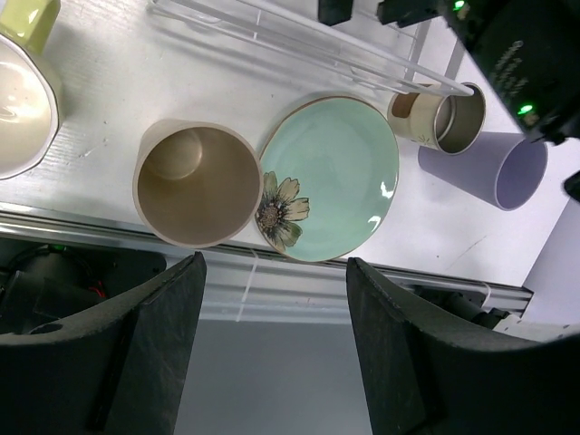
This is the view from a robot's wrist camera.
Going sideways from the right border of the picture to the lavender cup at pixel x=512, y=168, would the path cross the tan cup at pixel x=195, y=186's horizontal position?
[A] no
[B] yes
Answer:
A
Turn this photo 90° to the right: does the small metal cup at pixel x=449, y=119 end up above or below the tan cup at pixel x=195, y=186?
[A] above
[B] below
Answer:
B
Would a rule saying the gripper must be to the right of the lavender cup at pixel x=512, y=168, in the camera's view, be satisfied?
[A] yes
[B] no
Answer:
B
